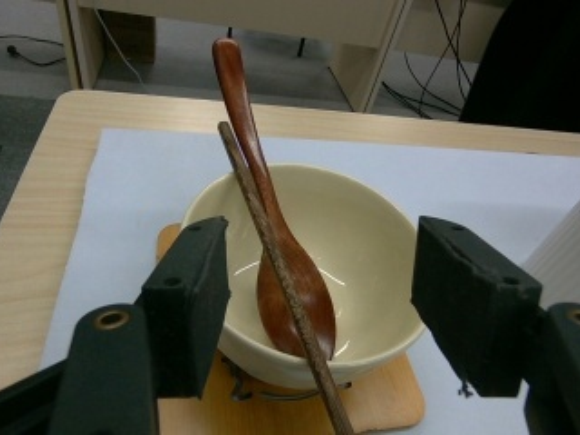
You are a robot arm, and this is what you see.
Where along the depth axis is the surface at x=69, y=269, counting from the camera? Roughly 22.8 centimetres from the viewpoint.
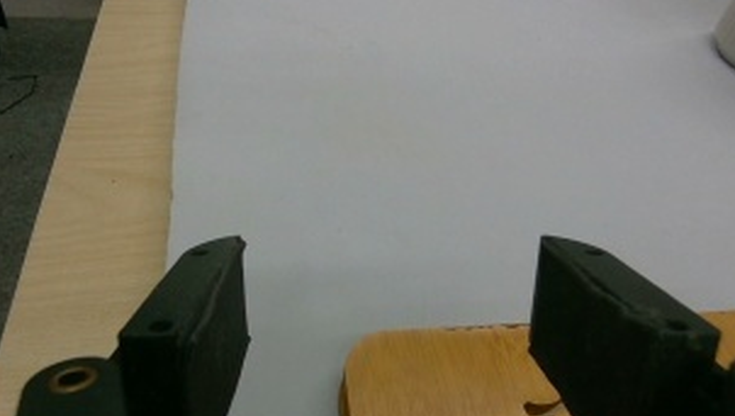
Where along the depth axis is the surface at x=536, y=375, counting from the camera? Roughly 14.8 centimetres from the viewpoint.
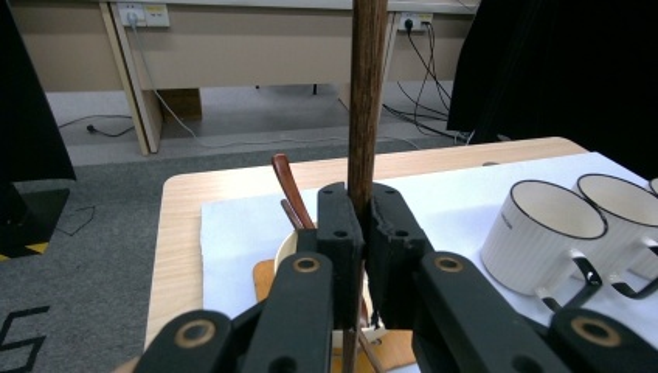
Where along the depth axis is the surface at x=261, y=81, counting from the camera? Roughly 162.8 centimetres from the viewpoint.
